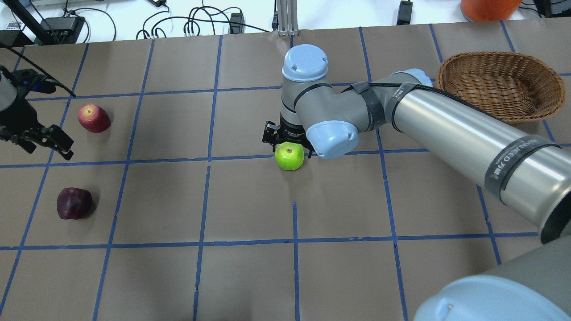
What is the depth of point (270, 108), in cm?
95.2
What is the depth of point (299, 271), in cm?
75.5
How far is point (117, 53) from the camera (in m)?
1.09
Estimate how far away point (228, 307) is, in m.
0.73
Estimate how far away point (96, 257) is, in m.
0.80
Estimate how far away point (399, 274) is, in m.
0.74
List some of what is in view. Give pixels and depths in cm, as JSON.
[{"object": "dark purple apple", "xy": [72, 203], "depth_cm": 79.0}, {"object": "black power adapter", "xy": [404, 13], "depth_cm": 115.7}, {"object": "aluminium frame post", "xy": [287, 24], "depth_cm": 102.6}, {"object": "black power brick", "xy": [235, 28], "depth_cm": 116.8}]
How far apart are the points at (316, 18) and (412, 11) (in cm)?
35.8
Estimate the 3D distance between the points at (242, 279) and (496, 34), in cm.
109.5
